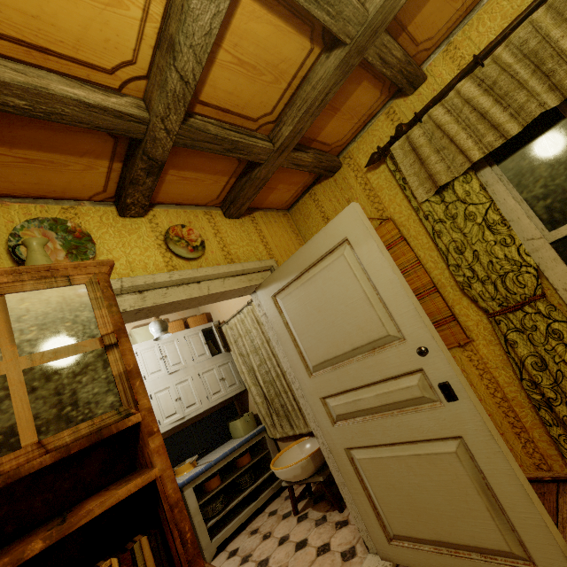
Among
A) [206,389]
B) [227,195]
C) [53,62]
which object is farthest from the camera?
[206,389]

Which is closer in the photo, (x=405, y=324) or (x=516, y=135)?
(x=405, y=324)

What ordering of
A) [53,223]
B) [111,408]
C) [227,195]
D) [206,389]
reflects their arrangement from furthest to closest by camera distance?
[206,389], [227,195], [53,223], [111,408]

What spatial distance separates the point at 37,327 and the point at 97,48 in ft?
3.70

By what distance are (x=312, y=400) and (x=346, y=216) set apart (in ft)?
4.45

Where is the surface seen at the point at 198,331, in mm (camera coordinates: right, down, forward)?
(-1246, 711, 4176)

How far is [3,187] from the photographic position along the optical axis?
4.91 ft

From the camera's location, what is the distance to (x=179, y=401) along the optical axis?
3.56m

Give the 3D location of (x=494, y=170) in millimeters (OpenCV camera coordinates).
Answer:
(1417, -758, 1901)

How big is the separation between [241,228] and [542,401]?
2.49 m

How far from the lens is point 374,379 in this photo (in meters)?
1.74

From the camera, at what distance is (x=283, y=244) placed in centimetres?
282

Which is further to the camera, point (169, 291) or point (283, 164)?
point (283, 164)

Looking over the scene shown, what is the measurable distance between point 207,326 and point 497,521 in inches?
145

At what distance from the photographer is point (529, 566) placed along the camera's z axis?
4.36ft

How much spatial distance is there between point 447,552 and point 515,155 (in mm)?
2433

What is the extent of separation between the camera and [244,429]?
388 cm

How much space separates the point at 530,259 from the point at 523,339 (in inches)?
20.2

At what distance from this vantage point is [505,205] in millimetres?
1836

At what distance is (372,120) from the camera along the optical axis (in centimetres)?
236

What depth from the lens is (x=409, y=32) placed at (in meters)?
1.76

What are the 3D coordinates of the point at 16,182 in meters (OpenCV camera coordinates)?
(-1.42, -0.53, 1.51)

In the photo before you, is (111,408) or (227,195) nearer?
(111,408)
